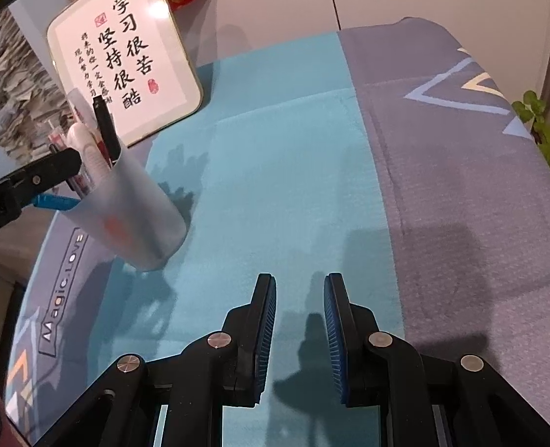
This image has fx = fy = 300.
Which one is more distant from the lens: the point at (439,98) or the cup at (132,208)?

the point at (439,98)

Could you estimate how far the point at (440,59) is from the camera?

27.9 cm

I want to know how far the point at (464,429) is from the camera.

4.7 cm

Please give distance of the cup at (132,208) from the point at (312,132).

17.2 cm

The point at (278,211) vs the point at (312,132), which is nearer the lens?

the point at (278,211)

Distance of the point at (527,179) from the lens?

17.1 cm

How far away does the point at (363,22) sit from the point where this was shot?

50.8 cm

